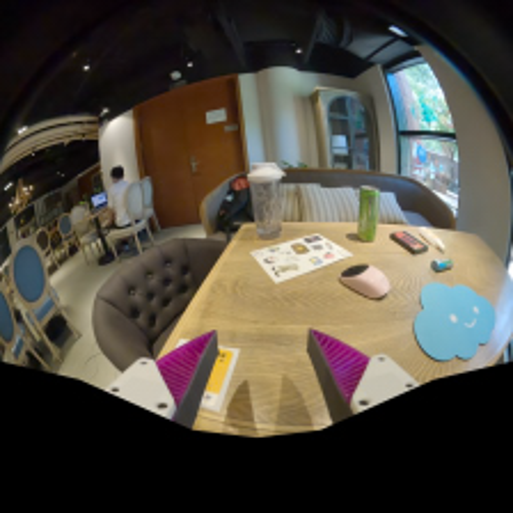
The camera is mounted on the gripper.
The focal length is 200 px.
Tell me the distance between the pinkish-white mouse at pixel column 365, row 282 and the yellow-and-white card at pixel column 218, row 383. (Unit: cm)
Roughly 29.0 cm.
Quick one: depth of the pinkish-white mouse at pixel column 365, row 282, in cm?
Roughly 32.2 cm.
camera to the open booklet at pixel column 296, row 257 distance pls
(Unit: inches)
Roughly 18.7 in.
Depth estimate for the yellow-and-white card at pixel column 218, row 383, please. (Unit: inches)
Roughly 8.5 in.
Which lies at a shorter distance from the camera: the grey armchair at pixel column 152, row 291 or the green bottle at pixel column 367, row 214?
The green bottle.
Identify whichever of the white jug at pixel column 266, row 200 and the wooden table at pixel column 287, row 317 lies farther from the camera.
The white jug.
